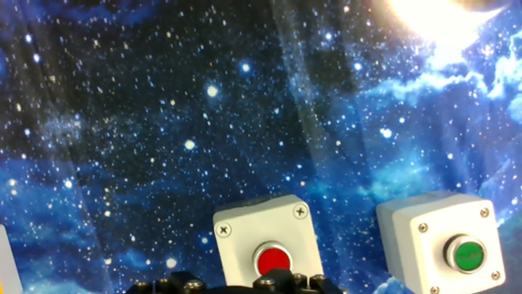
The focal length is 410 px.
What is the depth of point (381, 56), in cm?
39.2
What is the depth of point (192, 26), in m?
0.381
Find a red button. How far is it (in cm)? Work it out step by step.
Pixel: (272, 259)
Opposite edges: (258, 263), (288, 256)
Size in the image = sqrt((288 - 258)**2 + (263 - 256)**2) = 31 px
Actual size ~ 2.3 cm
Distance from the camera = focal length * actual size / size in the image = 410 * 2.3 / 31 = 30.4 cm
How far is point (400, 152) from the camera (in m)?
0.400
